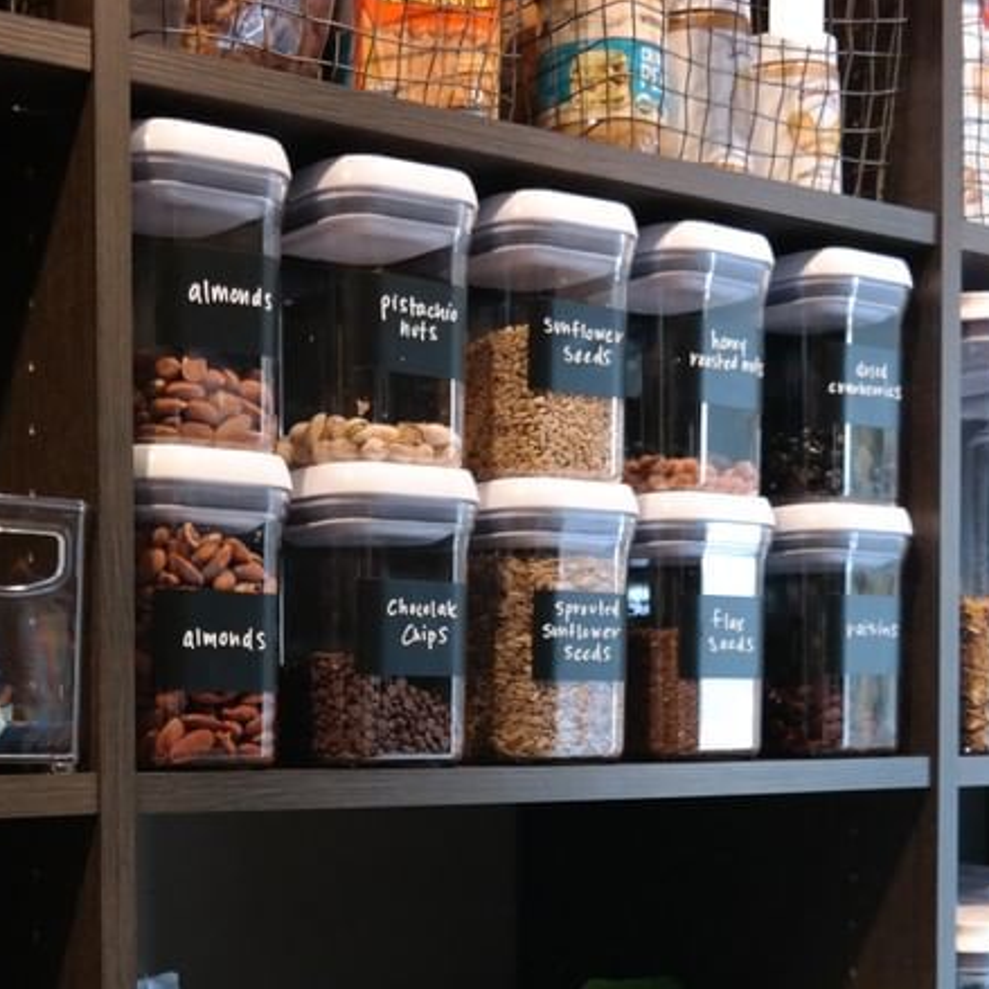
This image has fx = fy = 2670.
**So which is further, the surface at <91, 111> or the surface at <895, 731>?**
surface at <895, 731>

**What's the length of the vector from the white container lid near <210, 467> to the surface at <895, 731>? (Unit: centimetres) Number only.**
55

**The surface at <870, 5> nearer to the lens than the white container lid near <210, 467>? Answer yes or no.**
No.

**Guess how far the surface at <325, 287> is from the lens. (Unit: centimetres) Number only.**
150

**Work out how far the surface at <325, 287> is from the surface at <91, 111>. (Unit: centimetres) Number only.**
19

